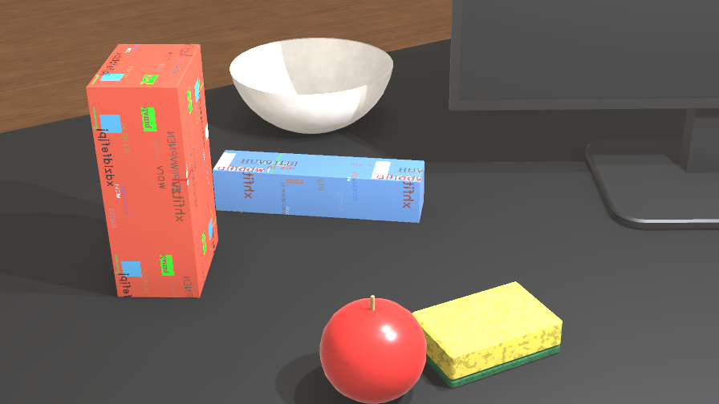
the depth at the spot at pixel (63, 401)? Close to 68.1 cm.
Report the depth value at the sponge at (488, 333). Depth: 69.4 cm.
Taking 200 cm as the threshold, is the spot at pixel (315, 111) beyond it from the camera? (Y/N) N
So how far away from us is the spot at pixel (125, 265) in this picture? Close to 77.7 cm.
